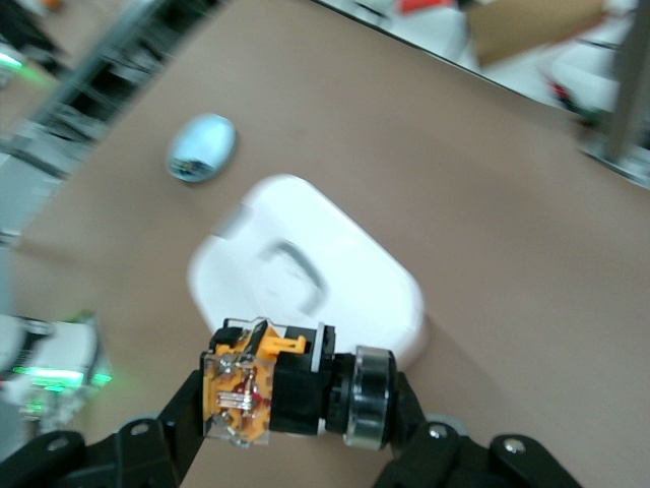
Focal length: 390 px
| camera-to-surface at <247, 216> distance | 55.4 cm |
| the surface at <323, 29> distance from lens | 93.9 cm |
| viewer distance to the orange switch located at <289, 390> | 13.3 cm |
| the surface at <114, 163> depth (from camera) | 115.0 cm |
